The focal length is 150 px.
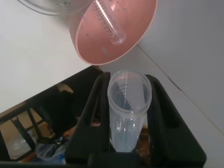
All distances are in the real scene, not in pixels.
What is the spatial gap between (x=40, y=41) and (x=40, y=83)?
11.7cm

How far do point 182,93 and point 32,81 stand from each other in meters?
0.363

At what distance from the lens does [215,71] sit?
0.925ft

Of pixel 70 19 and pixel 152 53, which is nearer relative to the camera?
pixel 70 19

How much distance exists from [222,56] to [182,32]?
89 millimetres

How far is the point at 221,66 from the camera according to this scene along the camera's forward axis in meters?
0.269

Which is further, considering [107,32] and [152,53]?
[152,53]

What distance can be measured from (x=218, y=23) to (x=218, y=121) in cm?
22.0

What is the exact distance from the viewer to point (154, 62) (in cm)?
43.6

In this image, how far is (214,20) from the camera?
241 mm

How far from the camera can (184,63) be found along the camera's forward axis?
0.341 m

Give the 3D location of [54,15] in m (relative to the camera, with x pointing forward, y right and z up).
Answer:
(0.234, -0.089, 0.106)

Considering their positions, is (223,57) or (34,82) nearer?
(223,57)

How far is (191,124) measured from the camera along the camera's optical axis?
1.360 ft

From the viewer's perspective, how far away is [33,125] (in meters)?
0.836

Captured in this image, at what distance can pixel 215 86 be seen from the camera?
299 millimetres

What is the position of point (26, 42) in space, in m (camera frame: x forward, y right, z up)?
(0.243, -0.137, 0.066)
